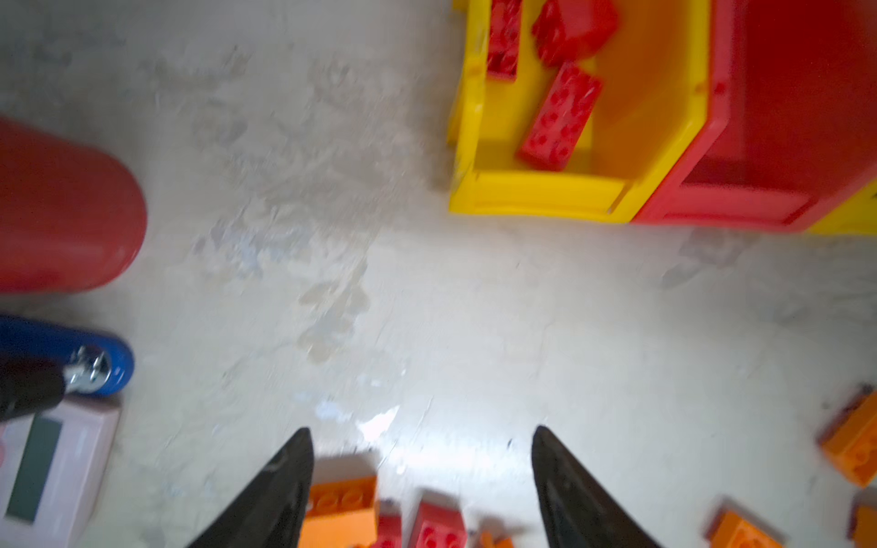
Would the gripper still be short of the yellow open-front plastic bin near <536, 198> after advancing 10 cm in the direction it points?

Yes.

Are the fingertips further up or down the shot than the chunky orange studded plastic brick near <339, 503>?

Up.

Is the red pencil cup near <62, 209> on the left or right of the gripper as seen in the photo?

left

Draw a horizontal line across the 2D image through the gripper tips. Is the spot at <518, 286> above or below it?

Above.

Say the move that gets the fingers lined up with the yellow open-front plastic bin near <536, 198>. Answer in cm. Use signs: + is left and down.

-6.9, -3.8

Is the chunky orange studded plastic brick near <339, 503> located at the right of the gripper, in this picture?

No.

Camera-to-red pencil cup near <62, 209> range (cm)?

15.6

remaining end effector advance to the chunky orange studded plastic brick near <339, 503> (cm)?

5.0

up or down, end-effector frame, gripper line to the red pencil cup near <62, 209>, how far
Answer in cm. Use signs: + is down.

-4.1

